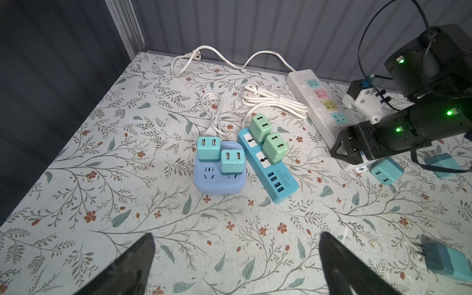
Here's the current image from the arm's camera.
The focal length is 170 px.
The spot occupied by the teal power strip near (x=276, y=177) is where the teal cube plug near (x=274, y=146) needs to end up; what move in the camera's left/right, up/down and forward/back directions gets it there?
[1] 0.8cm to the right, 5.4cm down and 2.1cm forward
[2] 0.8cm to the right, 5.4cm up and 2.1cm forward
[1]
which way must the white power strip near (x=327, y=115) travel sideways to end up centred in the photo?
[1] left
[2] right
[1]
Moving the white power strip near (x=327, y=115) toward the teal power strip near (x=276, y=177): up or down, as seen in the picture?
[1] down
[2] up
[1]
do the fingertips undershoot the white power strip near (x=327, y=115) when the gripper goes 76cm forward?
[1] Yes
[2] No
[2]
